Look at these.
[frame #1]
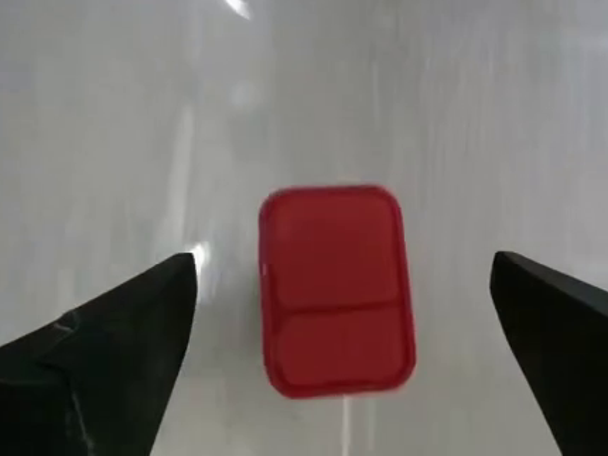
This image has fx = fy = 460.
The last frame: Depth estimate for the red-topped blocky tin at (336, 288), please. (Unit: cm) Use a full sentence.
The camera sees the red-topped blocky tin at (336, 288) at a depth of 14.2cm.
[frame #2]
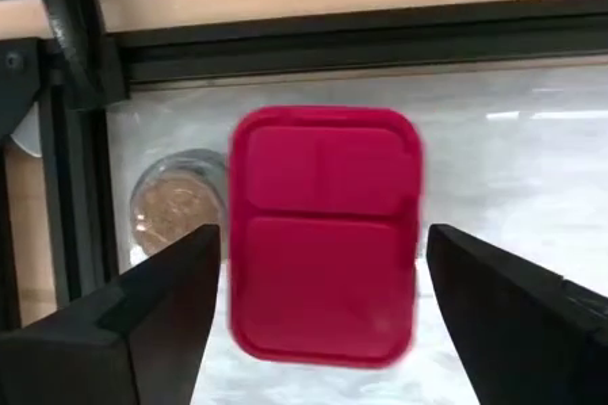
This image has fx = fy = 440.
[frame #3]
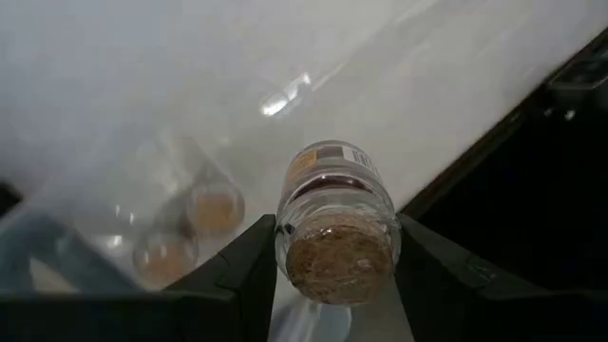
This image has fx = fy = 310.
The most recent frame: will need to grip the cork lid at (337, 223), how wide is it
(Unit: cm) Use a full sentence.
To fit around the cork lid at (337, 223), the fingers should spread 2.8cm.
